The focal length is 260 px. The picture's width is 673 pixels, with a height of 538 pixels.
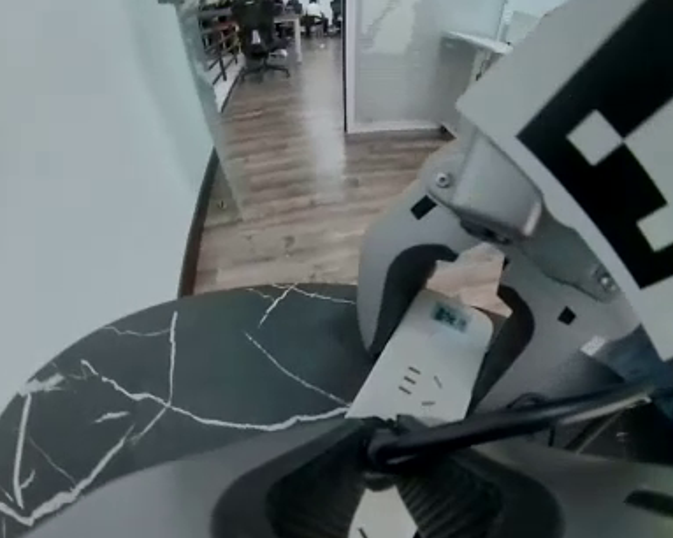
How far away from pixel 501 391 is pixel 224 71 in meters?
4.01

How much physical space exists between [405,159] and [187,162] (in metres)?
1.28

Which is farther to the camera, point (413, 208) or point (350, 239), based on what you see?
point (350, 239)

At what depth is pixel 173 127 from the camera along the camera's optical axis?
1.12 metres

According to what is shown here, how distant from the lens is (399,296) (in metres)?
0.14

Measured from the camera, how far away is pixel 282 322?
18.7 centimetres

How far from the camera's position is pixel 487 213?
64 millimetres

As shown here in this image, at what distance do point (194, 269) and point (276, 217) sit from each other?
47.1 cm

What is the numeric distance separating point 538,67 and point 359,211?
52.12 inches

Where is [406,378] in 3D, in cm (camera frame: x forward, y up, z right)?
(13.0, -5.9, 3.7)

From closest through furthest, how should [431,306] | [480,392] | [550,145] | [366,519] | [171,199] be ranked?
[550,145] → [366,519] → [480,392] → [431,306] → [171,199]

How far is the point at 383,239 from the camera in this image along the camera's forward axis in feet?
0.41

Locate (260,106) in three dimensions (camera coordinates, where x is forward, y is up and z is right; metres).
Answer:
(2.365, 1.560, -0.749)

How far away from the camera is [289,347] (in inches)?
6.87

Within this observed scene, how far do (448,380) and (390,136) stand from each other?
205.7cm

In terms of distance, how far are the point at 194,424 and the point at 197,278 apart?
114.2 cm

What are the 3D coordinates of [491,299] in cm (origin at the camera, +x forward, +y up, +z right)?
(99.8, -12.3, 65.1)

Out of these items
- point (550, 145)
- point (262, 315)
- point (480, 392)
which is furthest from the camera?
point (262, 315)

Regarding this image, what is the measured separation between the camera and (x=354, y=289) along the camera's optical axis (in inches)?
7.99

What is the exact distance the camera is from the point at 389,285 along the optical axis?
0.14 meters

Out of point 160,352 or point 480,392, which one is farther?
point 160,352

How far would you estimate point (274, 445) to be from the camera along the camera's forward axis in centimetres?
7.5
